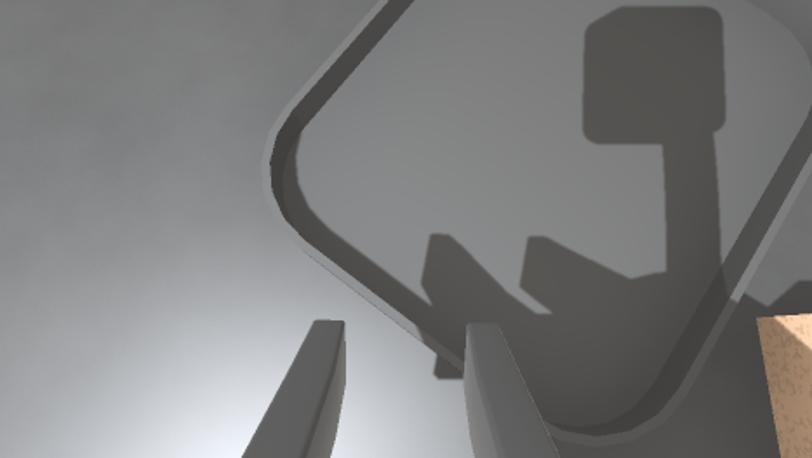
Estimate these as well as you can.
> In the direction the gripper is pointing, how far off is the spot at pixel [273, 84]?
About 13.8 cm, forward only.
> how far sideways is the spot at pixel [273, 84] from the tool tip
Probably 6.1 cm left.
> how far up or down should you move the gripper, in its own frame, to line up on the spot at pixel [273, 84]?
4.2 cm up in the wrist view.
